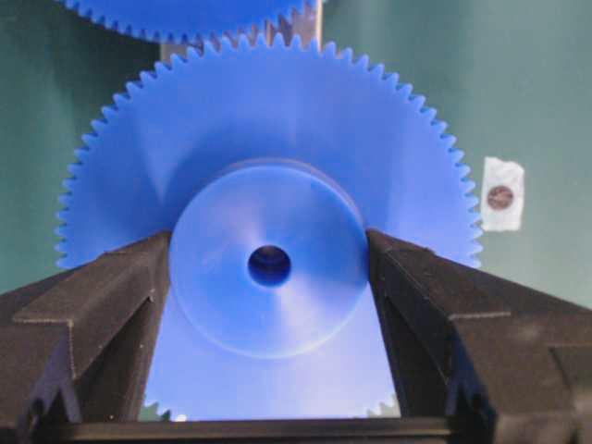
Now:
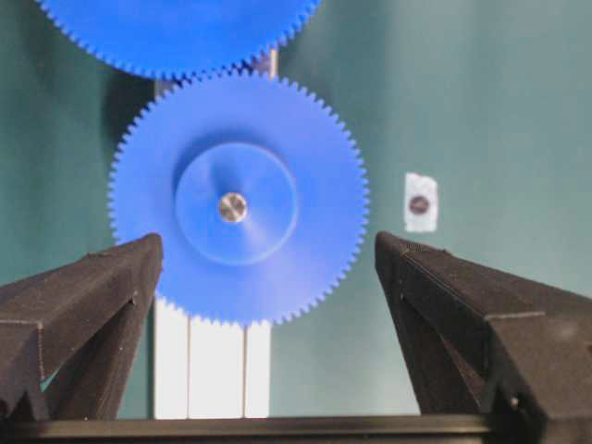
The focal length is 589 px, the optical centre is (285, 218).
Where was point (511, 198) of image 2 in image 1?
out of view
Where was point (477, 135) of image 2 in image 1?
[583, 108]
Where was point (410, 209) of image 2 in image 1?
[488, 203]
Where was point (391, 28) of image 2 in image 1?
out of view
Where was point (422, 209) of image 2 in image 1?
[503, 203]
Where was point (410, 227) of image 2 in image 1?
[487, 225]
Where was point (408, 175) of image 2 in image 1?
[487, 159]
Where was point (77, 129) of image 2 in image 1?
[60, 103]
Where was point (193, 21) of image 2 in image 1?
out of view
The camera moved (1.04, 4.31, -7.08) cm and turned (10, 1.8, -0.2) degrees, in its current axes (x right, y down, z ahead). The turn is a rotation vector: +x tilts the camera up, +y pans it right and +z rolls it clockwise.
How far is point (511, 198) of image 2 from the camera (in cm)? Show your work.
Match in image 1: out of view, so can't triangulate
Depth by eye ~ 32.5 cm
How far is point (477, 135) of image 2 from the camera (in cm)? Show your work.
Match in image 1: (583, 108)
Lens distortion: small
Without the rotation = (583, 108) rotated by (-10, -1.8, 0.2) degrees = (556, 214)
Shift in x = 556 - 477 = 79 px
Pixels from centre = 556 - 285 = 271 px
Depth = (focal length * move right - pixels from centre * move ahead) / shift = (589 * 1.04 - 271 * (-7.08)) / 79 = (612.56 - (-1918.68)) / 79 = 2531.24 / 79 = 32.0 cm
